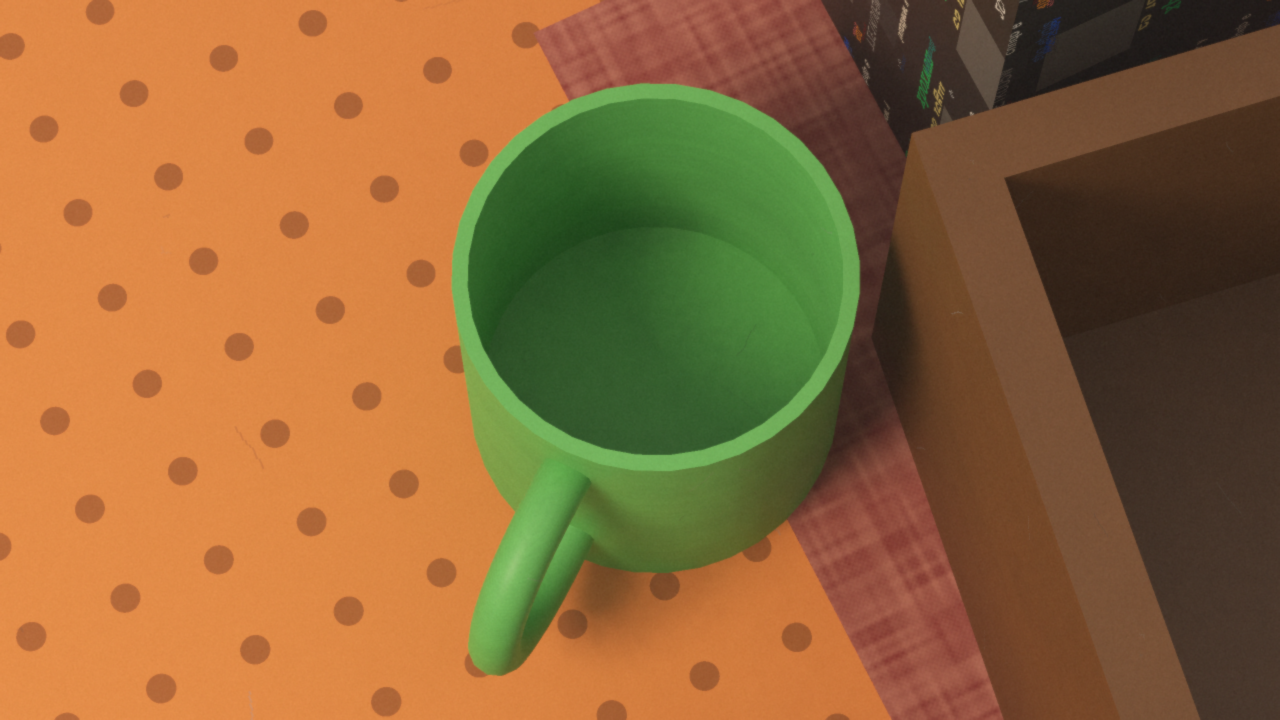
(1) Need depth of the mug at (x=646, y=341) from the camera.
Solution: 764 millimetres
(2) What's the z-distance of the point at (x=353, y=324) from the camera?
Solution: 770 millimetres
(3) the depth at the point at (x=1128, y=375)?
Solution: 763 millimetres
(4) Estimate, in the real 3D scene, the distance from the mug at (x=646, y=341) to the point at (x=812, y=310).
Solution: 35 millimetres
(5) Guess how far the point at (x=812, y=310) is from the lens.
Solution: 756 millimetres
